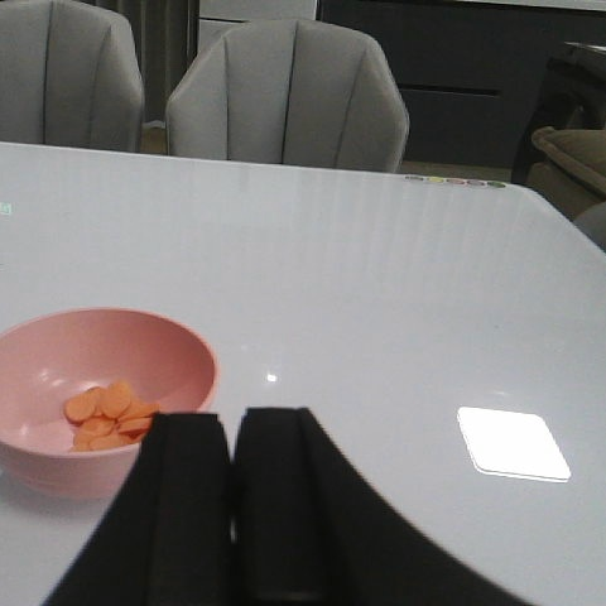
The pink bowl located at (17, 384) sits 0.274 m from the gripper's fingertips.
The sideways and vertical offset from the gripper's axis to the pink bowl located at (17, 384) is 0.121 m left and 0.108 m down.
